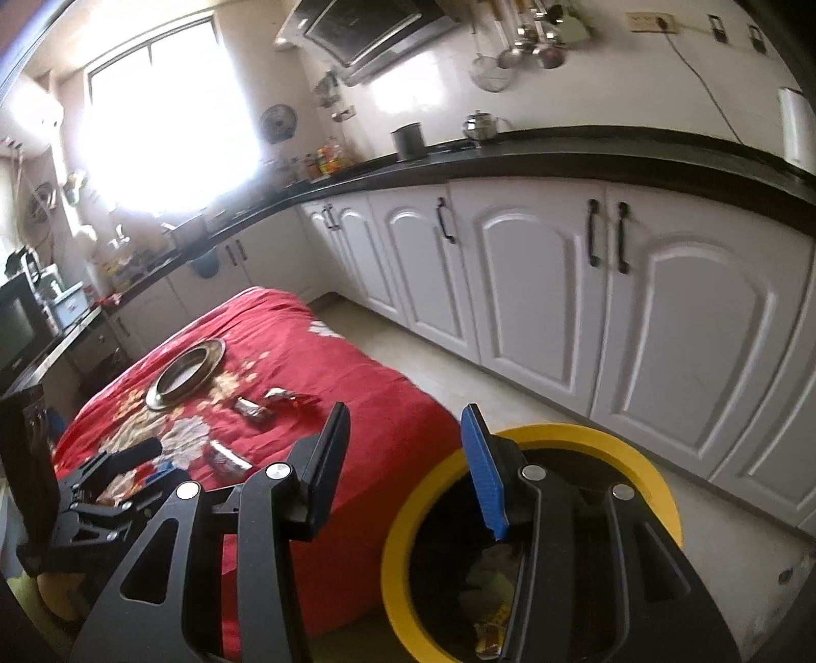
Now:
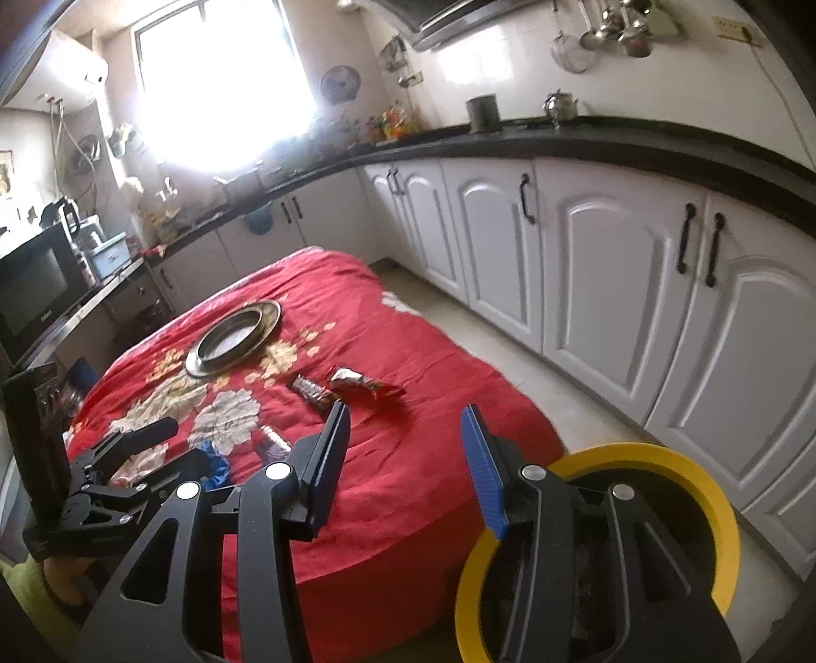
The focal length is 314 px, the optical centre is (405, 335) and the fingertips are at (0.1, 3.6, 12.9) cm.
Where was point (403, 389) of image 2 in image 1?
[319, 397]
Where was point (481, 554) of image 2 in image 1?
[400, 531]
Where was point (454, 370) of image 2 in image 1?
[363, 378]
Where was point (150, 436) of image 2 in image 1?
[133, 454]
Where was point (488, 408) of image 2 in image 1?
[391, 406]
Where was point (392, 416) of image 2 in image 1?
[311, 421]
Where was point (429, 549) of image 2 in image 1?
[349, 528]
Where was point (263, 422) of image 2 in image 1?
[212, 440]
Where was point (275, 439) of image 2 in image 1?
[224, 452]
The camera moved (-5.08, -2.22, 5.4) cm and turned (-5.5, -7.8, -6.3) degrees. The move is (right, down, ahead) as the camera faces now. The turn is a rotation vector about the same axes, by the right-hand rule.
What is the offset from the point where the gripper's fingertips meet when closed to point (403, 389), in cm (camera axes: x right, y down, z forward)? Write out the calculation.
Match in image 1: (319, 397)
Lens distortion: too large to triangulate
Estimated depth ≈ 28.4 cm
Right of the camera = (x - centre x) × depth / focal length = (403 - 405) × 28.4 / 314 = -0.2 cm
Down from the camera = (y - centre y) × depth / focal length = (389 - 335) × 28.4 / 314 = 4.9 cm
From the fingertips = (right, down, depth) - fingertips = (-0.2, 4.9, 28.4) - (0.1, 3.6, 12.9) = (-0.3, 1.3, 15.5) cm
Between the fingers? no
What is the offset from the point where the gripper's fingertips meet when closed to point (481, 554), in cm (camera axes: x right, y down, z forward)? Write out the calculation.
Match in image 1: (400, 531)
Lens distortion: too large to triangulate
Estimated depth ≈ 20.2 cm
Right of the camera ≈ 6.1 cm
Down from the camera ≈ 17.6 cm
From the fingertips = (right, down, depth) - fingertips = (6.1, 17.6, 20.2) - (0.1, 3.6, 12.9) = (6.0, 14.0, 7.3) cm
Between the fingers? no
